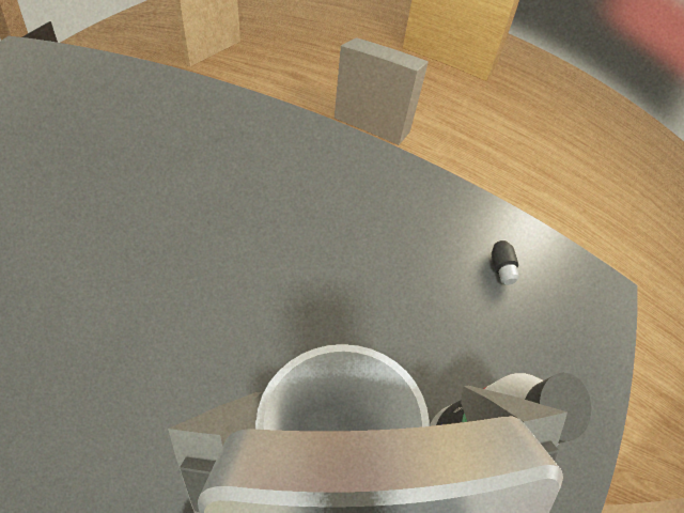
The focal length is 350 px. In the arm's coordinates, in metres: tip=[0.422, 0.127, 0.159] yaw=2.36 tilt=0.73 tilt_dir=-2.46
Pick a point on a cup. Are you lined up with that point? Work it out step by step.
Cup: at (341, 393)
Spot straight below the gripper: (343, 423)
Gap right in the image ≈ -0.004 m
Gap up in the image ≈ 0.013 m
Image right, in the arm's axes = (cos(yaw), sin(yaw)) = (cos(2.36), sin(2.36)) = (-0.710, 0.704)
Image up, in the arm's axes = (-sin(yaw), cos(yaw)) = (-0.704, -0.710)
Move = gap right · image right + gap up · image up = -0.004 · (-0.710, 0.704) + 0.013 · (-0.704, -0.710) = (-0.006, -0.012) m
New position = tip + move = (0.422, 0.127) + (-0.006, -0.012) = (0.416, 0.115) m
Length of the move = √((-0.006)² + (-0.012)²) = 0.013 m
Lined up (within 0.02 m)? 0.013 < 0.02, so yes
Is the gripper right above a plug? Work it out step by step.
Plug: at (506, 262)
Spot straight below the gripper: (343, 423)
Gap right in the image ≈ 0.139 m
Gap up in the image ≈ 0.120 m
Image right, in the arm's axes = (cos(yaw), sin(yaw)) = (cos(2.36), sin(2.36)) = (-0.710, 0.704)
Image up, in the arm's axes = (-sin(yaw), cos(yaw)) = (-0.704, -0.710)
Move = gap right · image right + gap up · image up = 0.139 · (-0.710, 0.704) + 0.120 · (-0.704, -0.710) = (-0.183, 0.013) m
New position = tip + move = (0.422, 0.127) + (-0.183, 0.013) = (0.239, 0.140) m
Length of the move = √((-0.183)² + 0.013²) = 0.183 m
Lined up (within 0.02 m)? 0.183 ≥ 0.02, so no
